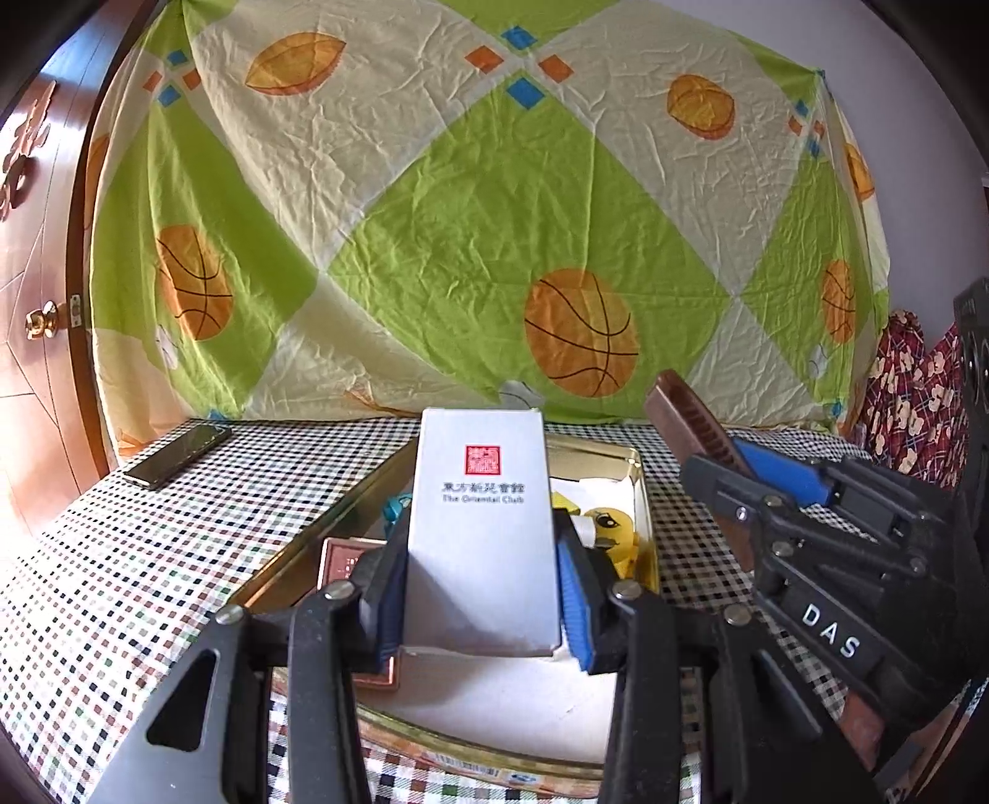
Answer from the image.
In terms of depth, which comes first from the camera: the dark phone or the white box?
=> white box
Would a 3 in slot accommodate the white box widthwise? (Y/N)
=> Y
